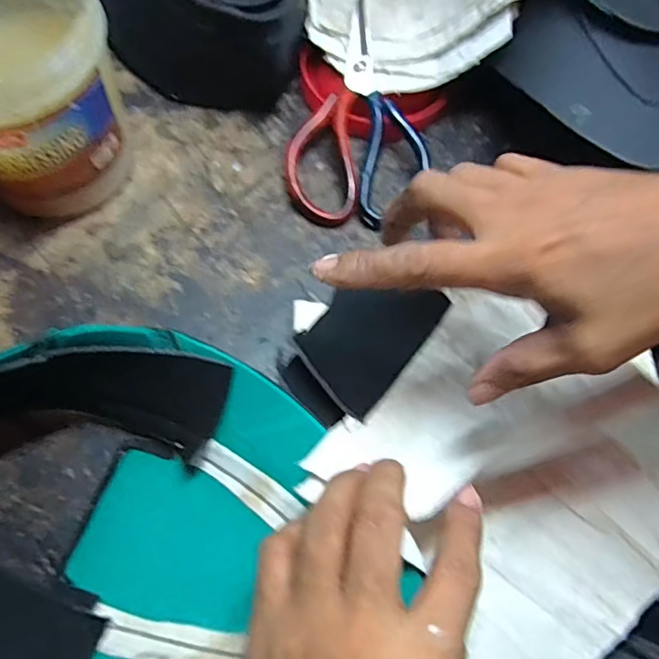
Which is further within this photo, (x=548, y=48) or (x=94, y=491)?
(x=548, y=48)

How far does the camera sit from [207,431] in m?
0.287

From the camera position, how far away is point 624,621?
0.937 ft

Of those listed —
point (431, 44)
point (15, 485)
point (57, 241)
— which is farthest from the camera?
point (431, 44)

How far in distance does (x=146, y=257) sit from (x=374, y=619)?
0.277 meters

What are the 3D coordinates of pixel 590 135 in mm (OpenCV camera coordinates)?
(163, -123, 351)

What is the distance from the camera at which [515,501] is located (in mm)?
300

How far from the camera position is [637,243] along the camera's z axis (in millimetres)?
200

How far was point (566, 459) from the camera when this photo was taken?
0.314m

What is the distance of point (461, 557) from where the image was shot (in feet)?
0.699

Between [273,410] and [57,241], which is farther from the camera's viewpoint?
[57,241]

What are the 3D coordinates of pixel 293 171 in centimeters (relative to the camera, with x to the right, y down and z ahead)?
(-2.8, -11.7, 39.3)

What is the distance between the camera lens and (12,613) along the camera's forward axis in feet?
0.840

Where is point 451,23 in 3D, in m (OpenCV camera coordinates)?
(0.088, -0.225, 0.398)

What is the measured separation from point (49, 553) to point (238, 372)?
14.9 cm

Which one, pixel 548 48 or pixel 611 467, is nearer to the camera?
pixel 611 467

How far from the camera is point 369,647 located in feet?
0.596

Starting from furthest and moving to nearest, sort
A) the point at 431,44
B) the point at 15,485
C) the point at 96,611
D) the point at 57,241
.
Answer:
the point at 431,44, the point at 57,241, the point at 15,485, the point at 96,611

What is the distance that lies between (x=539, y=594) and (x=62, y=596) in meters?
0.242

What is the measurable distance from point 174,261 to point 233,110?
144 mm

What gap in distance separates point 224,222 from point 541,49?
0.246 m

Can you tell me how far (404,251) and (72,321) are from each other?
237mm

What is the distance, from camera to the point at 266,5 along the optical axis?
0.355 meters
